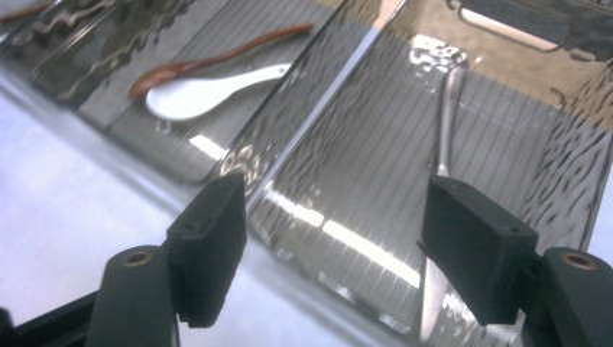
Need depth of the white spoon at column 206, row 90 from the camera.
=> 27.1 centimetres or so.
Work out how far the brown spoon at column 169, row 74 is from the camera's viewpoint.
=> Looks like 26.9 centimetres.
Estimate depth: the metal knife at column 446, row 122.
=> Close to 26.8 centimetres.
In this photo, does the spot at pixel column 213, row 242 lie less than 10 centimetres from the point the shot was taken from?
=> Yep
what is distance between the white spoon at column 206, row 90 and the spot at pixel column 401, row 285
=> Just about 22.1 centimetres.
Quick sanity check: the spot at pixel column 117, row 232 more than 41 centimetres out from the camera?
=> Nope
